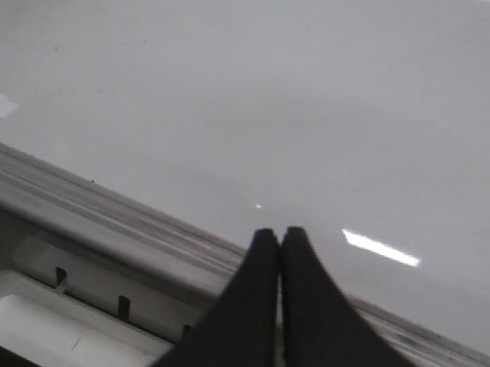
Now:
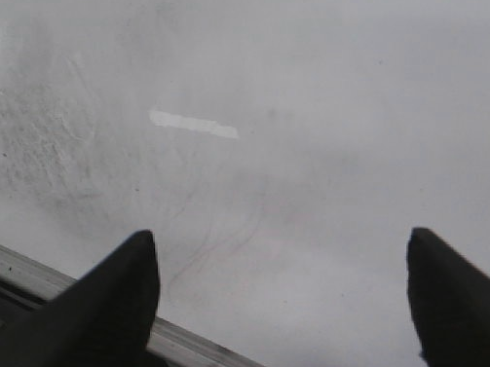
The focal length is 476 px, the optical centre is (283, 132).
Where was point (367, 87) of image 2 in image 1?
out of view
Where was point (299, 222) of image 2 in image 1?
out of view
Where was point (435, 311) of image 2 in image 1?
on the gripper
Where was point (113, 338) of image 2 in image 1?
on the gripper
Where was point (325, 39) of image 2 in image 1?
out of view
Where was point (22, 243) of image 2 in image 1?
out of view
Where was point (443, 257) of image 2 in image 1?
on the gripper
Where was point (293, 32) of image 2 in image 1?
out of view
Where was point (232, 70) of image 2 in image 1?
out of view
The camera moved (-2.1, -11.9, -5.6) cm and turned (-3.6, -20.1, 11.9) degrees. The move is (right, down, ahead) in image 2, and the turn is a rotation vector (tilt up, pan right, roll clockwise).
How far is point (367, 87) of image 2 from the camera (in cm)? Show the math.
Match in image 1: out of view, so can't triangulate
Depth by eye ≈ 22.9 cm
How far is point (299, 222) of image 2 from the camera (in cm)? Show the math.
Match in image 1: out of view, so can't triangulate
Depth by eye ≈ 24.5 cm
